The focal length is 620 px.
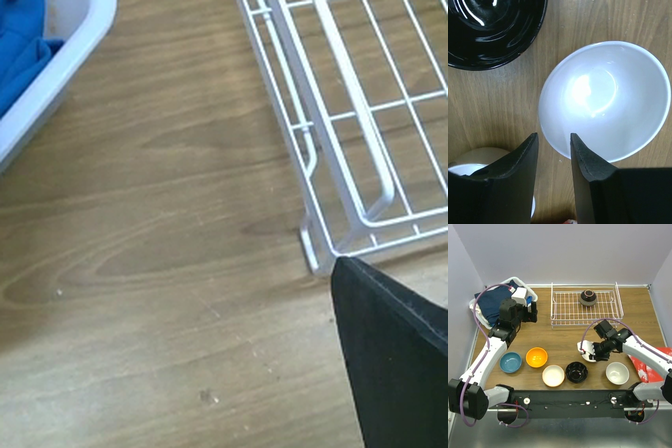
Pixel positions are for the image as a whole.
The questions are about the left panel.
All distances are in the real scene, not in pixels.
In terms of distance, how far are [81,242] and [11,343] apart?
7.3 cm

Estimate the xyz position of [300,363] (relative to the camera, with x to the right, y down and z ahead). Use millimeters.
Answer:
(45, 83, 376)

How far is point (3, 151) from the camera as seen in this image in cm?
28.6

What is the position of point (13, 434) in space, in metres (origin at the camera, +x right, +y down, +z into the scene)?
(-0.120, 0.120, 0.348)

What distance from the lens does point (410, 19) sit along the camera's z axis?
1.510ft

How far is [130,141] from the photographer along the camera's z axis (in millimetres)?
409

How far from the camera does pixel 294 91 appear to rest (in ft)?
1.40

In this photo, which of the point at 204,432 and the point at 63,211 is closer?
the point at 204,432

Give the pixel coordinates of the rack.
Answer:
(354, 125)

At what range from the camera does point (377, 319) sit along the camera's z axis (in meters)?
0.12

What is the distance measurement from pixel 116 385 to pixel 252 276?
0.10 m

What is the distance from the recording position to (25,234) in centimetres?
38.3

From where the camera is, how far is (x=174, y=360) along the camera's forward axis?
0.37 meters

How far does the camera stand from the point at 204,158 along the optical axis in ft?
1.35

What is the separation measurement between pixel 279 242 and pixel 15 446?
0.20 meters

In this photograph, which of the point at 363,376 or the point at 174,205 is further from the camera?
the point at 174,205

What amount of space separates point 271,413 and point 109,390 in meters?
0.10

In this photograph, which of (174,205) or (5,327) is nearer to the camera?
(5,327)
